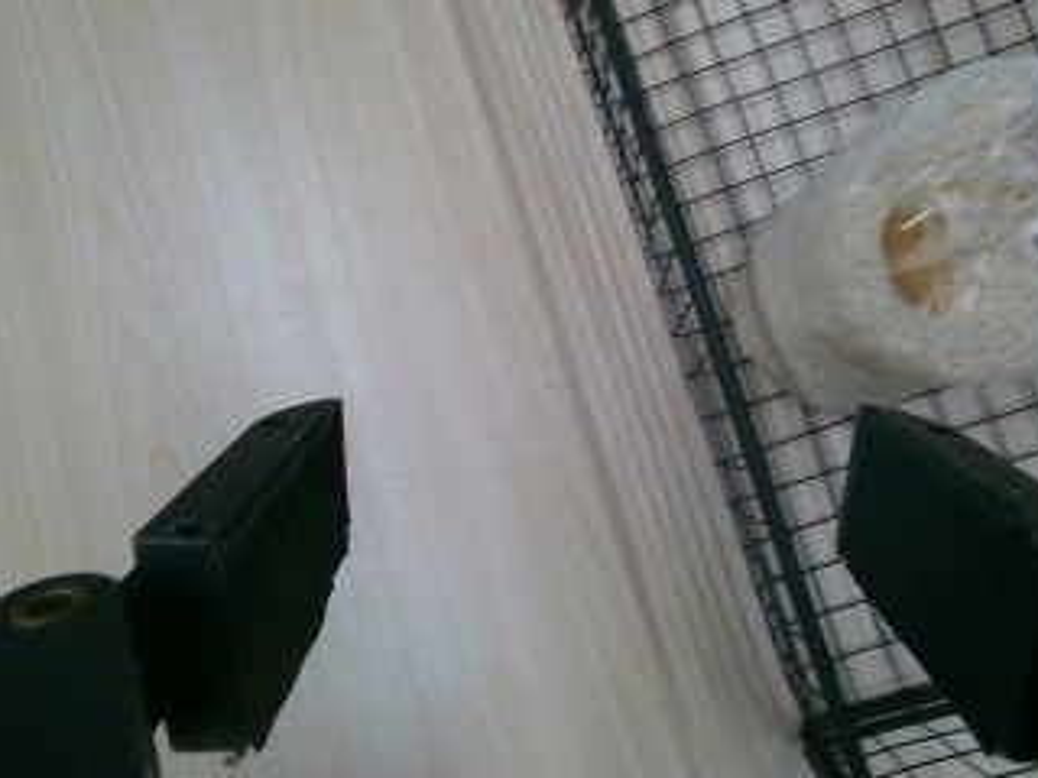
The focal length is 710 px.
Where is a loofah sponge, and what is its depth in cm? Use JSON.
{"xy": [965, 228], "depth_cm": 13.6}
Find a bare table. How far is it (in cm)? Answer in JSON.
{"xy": [244, 244], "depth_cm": 23.9}
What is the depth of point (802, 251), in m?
0.151
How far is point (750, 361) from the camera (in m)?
0.215
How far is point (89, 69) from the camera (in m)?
0.252
